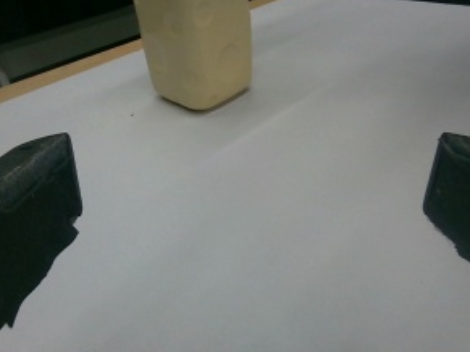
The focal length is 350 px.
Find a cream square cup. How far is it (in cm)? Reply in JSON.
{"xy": [196, 36], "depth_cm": 28.1}
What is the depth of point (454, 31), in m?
0.458
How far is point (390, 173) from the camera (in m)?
0.248
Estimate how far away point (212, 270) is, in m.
0.193
